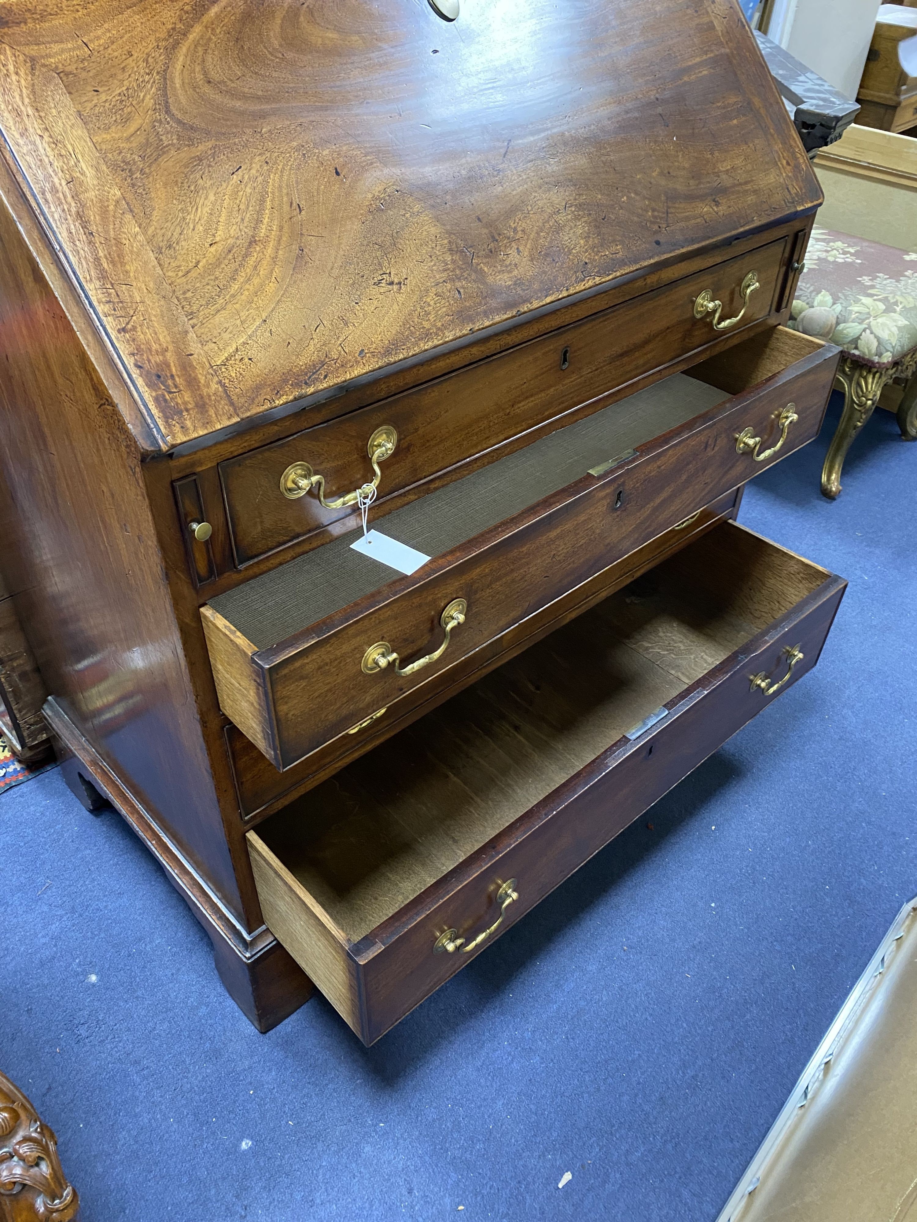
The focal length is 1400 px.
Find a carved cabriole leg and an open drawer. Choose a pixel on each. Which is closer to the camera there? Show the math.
Carved cabriole leg: pixel (852, 416), depth: about 265.5 cm
Open drawer: pixel (499, 548), depth: about 140.4 cm
Compare the depths: 140.4 < 265.5
Answer: open drawer
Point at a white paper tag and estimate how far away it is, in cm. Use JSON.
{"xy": [390, 551], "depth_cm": 143.1}
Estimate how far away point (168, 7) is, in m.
1.336
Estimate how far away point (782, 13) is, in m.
3.203
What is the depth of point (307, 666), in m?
1.289
